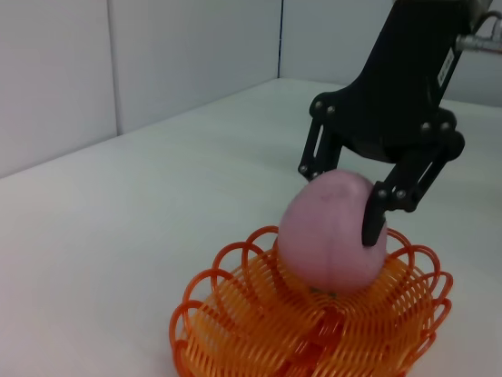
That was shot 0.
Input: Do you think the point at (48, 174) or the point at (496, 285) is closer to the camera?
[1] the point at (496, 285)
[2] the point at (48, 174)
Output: 1
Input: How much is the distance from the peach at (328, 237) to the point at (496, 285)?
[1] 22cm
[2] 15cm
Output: 2
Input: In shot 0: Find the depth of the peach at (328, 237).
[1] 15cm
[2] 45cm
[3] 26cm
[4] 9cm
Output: 3
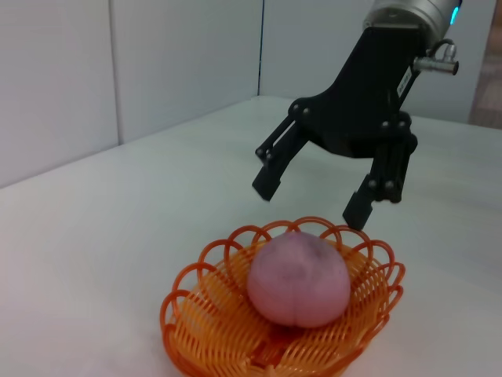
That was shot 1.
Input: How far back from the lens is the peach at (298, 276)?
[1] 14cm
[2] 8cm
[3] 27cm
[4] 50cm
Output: 3
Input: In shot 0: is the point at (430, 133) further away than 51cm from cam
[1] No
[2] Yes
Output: 1
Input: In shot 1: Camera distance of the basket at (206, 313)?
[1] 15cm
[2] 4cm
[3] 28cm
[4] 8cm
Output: 3
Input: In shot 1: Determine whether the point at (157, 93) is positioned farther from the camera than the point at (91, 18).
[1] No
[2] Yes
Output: 2
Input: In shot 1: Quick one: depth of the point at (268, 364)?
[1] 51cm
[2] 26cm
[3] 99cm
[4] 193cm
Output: 2
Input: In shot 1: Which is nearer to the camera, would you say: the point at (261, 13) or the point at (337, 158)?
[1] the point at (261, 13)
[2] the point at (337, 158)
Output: 2
